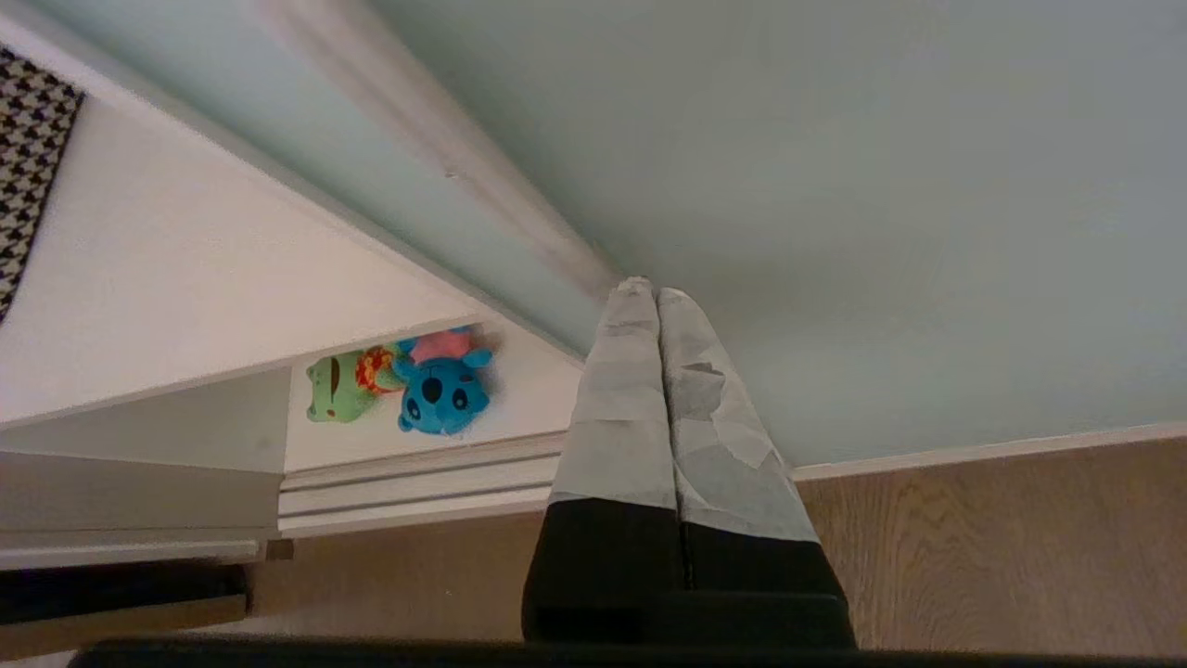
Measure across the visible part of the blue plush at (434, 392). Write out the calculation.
Real span ≈ 11.8 cm
Edges: (404, 394), (484, 390)
Apparent span = √((484 - 404)² + (394 - 390)²) = 80 px
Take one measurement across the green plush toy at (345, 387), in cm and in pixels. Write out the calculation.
Real span ≈ 14.2 cm
Edges: (312, 394), (396, 377)
Apparent span = √((396 - 312)² + (394 - 377)²) = 86 px
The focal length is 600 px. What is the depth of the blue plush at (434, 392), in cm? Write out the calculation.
Distance = focal length × real span / apparent span = 600 × 11.8 / 80 = 88.5 cm
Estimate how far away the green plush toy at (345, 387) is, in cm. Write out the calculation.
Distance = focal length × real span / apparent span = 600 × 14.2 / 86 = 99.1 cm
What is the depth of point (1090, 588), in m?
0.701
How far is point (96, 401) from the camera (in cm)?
52.4
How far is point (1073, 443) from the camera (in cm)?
66.2
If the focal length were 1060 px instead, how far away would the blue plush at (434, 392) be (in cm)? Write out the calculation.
Distance = focal length × real span / apparent span = 1060 × 11.8 / 80 = 156.3 cm
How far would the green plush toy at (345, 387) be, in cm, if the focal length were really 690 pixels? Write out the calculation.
Distance = focal length × real span / apparent span = 690 × 14.2 / 86 = 113.9 cm
